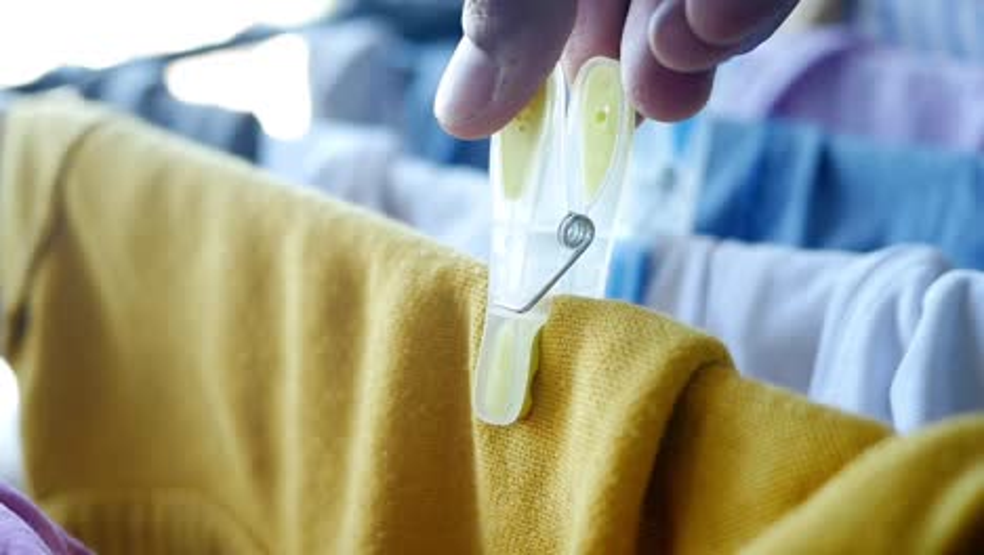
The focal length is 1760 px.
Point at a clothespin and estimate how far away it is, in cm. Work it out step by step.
Pixel: (549, 223)
Edge pixels: (490, 421), (596, 59)
Size in the image = sqrt((596 - 490)^2 + (421 - 59)^2) = 377 px
Physical size ≈ 7.3 cm
Depth = focal length * physical size / size in the image = 1760 * 7.3 / 377 = 34.1 cm
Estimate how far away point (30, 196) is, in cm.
49.9
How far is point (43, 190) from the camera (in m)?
0.493
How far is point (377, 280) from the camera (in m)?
0.386
